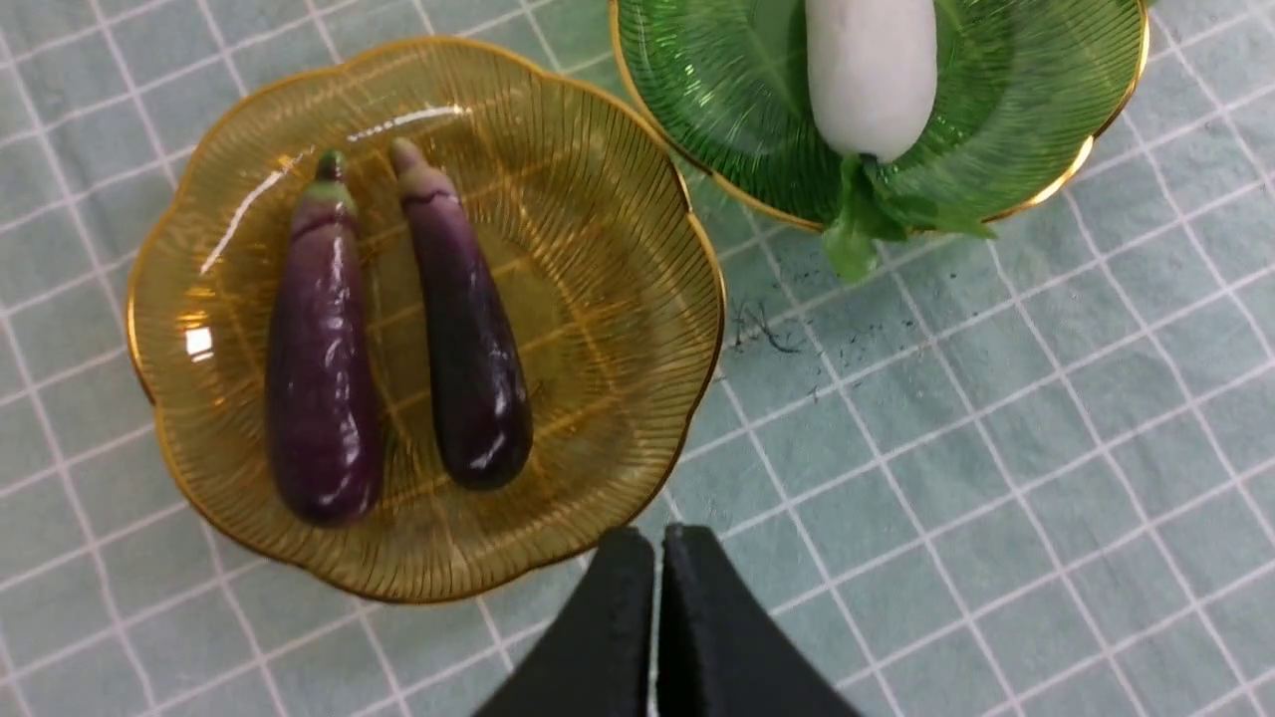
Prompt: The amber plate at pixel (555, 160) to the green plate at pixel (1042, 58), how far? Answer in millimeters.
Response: roughly 243 millimetres

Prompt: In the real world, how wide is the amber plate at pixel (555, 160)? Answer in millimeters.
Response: The amber plate at pixel (555, 160): about 243 millimetres.

